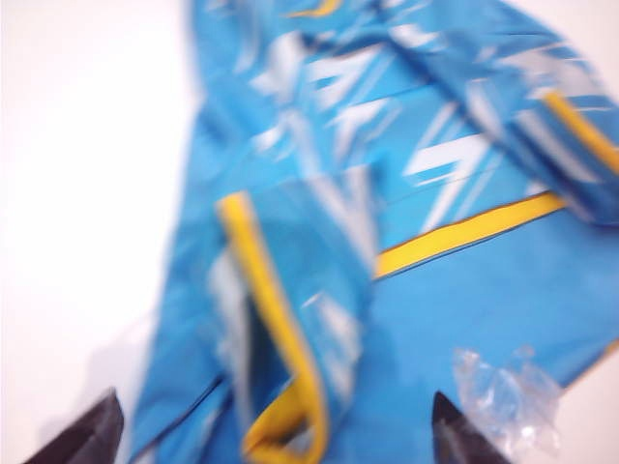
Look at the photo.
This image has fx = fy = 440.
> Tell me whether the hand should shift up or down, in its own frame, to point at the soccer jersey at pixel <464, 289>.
Down
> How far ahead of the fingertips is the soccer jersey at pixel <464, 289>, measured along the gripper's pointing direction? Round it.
About 17 cm
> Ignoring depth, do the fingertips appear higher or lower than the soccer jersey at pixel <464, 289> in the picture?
Lower
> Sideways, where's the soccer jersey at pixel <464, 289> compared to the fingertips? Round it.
10 cm to the right
